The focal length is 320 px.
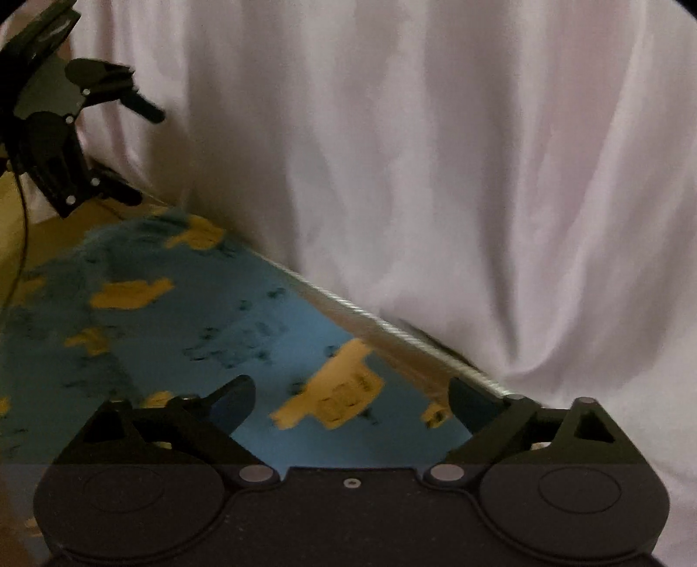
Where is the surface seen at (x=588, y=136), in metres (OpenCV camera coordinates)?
(0.139, -0.099, 0.140)

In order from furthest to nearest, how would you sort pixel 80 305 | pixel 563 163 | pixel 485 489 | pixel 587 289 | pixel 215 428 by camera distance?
1. pixel 80 305
2. pixel 587 289
3. pixel 563 163
4. pixel 215 428
5. pixel 485 489

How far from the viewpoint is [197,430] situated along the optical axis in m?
0.071

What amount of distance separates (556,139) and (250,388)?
0.215 meters

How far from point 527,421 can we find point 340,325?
0.205 metres

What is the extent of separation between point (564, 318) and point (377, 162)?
0.185m

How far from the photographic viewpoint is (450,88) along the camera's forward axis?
0.565 ft

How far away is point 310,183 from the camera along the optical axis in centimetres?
28.1

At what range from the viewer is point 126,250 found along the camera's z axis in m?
0.266

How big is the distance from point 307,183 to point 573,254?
8.96 inches

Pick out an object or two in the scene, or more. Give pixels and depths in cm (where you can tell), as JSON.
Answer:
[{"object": "wooden floor", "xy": [18, 236]}, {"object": "pants", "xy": [174, 332], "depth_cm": 22.8}]

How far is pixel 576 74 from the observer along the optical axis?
122mm

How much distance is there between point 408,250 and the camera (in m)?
0.280

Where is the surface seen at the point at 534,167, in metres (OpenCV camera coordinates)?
(0.114, -0.086, 0.173)

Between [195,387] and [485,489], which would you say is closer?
[485,489]

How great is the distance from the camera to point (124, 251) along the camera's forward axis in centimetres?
26.5

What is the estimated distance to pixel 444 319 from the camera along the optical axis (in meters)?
0.289

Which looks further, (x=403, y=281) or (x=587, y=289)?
(x=403, y=281)
